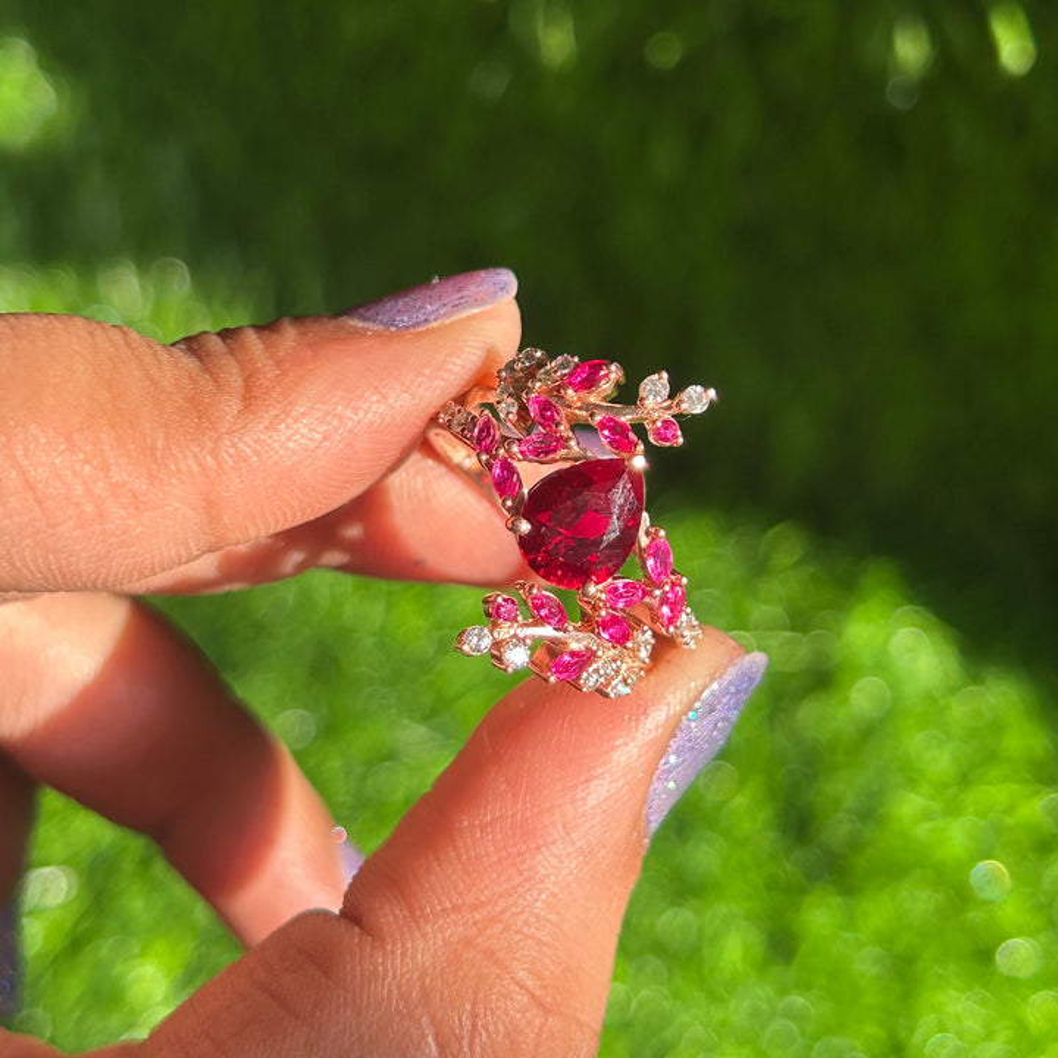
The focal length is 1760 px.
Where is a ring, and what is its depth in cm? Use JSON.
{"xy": [575, 516], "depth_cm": 12.6}
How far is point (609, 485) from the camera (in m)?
0.12
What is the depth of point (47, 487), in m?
0.11
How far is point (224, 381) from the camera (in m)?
0.12
